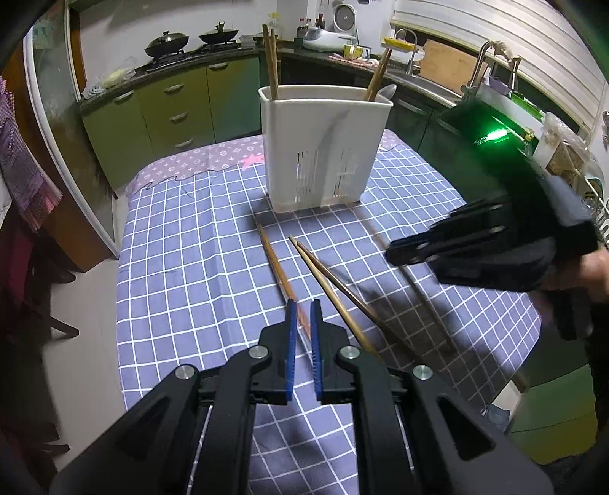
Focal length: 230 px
deeper of point 112,148 and point 235,118: Point 235,118
measured distance point 118,218 to point 299,444: 66.1 in
range to point 354,297: 9.7 in
camera depth of point 382,263: 10.9 in
depth reading for point 299,444: 6.2 in
more distant of point 427,261 / point 118,218: Point 118,218
point 354,297 to point 112,148 straight line: 66.6 in
